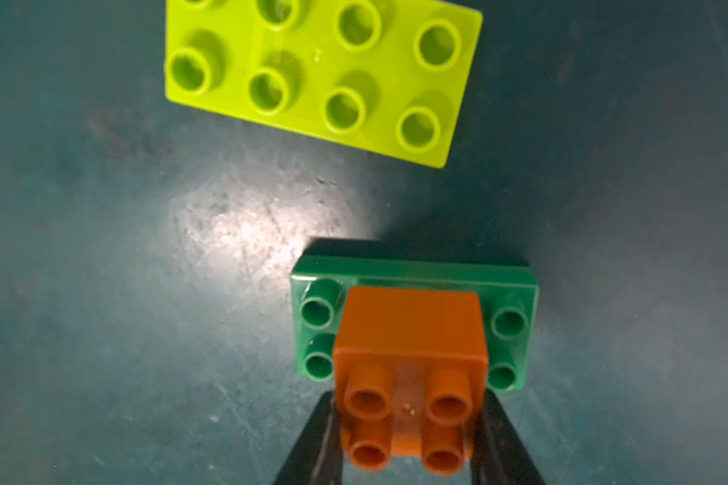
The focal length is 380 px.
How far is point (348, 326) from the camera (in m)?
0.082
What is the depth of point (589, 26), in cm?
8.7
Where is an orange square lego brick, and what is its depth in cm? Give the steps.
Pixel: (409, 354)
Edges: (335, 376), (484, 385)
Size in the image = sqrt((484 - 335)^2 + (385 - 376)^2) = 149 px
Real size ≈ 3.1 cm
Distance from the camera = focal length * real size / size in the image = 380 * 3.1 / 149 = 7.9 cm
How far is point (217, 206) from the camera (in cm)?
10.5
